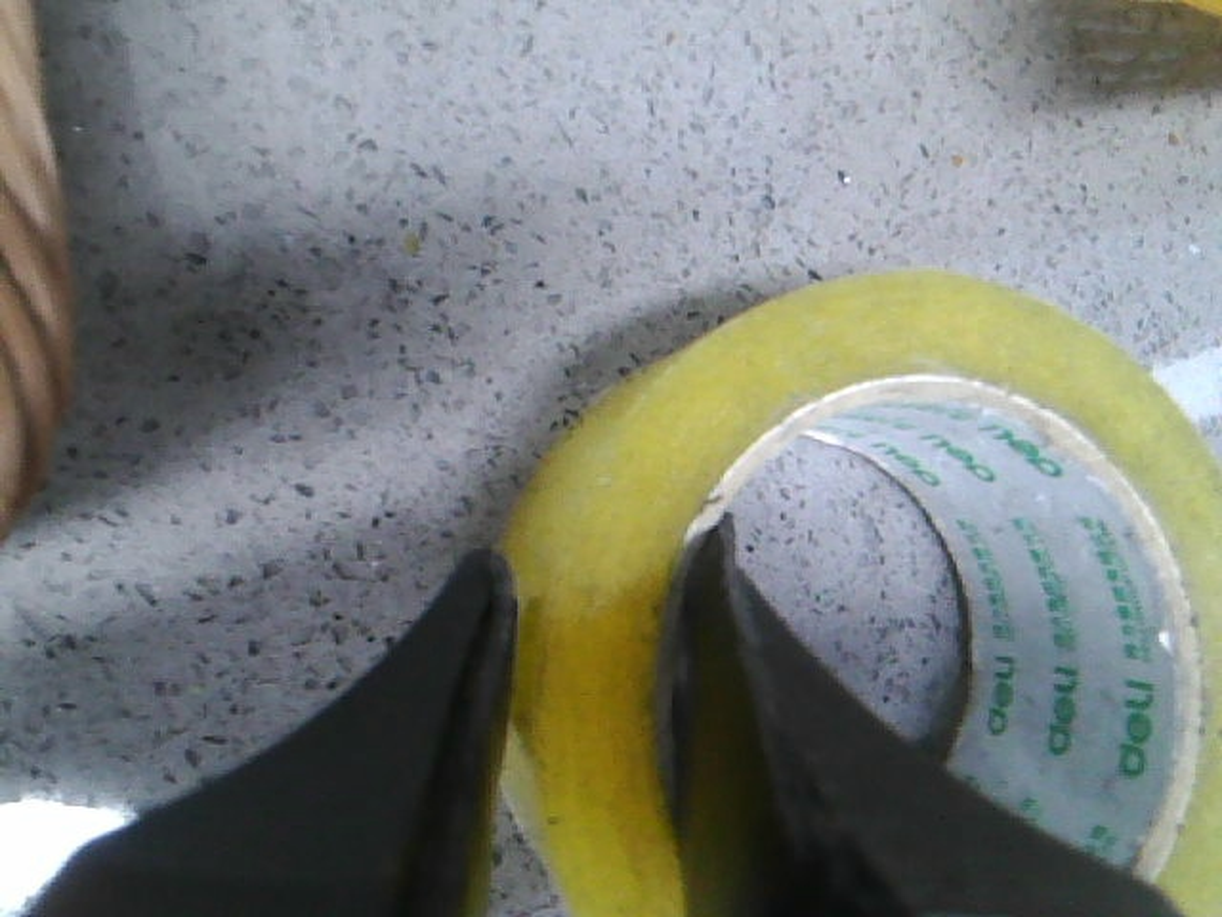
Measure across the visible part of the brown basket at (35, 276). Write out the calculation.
Real size ≈ 4.2 cm
Edge pixels: (36, 42), (36, 491)
Apparent size = 491 - 42 = 449 px
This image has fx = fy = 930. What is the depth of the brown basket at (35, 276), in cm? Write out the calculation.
Distance from the camera = focal length · real size / apparent size = 930 · 4.2 / 449 = 8.7 cm
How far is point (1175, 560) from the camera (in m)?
0.14
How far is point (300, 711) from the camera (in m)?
0.14
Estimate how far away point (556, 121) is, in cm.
16.8
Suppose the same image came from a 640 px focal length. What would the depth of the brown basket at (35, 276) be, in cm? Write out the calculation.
Distance from the camera = focal length · real size / apparent size = 640 · 4.2 / 449 = 6.0 cm
